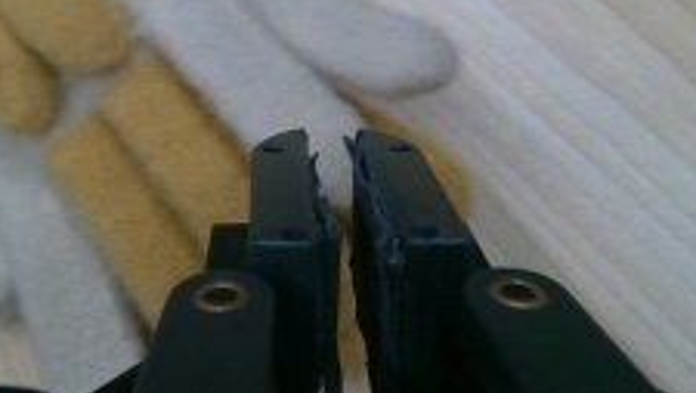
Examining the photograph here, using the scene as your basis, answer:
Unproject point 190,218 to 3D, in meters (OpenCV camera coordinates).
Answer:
(-0.029, 0.004, 0.121)

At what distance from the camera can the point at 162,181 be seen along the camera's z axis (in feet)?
0.410

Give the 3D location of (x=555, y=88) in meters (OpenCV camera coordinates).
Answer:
(0.049, -0.027, 0.167)

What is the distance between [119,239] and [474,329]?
0.081 m

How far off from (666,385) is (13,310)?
0.145m

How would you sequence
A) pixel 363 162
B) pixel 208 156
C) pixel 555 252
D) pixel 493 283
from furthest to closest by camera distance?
1. pixel 555 252
2. pixel 208 156
3. pixel 363 162
4. pixel 493 283

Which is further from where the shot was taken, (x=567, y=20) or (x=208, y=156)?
(x=567, y=20)

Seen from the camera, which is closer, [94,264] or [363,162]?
[363,162]

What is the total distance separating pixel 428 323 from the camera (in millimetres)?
75

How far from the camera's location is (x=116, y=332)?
12.5 centimetres

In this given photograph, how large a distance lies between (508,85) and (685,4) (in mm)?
48

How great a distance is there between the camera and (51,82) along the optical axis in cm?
14.0

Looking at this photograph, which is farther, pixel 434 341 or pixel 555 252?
pixel 555 252

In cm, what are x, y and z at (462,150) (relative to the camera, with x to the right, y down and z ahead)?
(2.7, -1.1, 16.4)

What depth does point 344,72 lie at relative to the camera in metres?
0.141

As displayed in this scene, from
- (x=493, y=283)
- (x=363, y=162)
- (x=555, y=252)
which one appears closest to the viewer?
(x=493, y=283)

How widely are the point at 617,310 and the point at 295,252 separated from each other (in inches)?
3.96

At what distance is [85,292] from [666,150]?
131 mm

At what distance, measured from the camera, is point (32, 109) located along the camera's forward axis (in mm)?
138

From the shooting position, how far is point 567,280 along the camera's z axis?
0.504ft

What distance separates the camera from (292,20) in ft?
0.467

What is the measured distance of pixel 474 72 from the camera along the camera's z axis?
6.70 inches

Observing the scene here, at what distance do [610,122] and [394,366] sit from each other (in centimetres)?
10.9
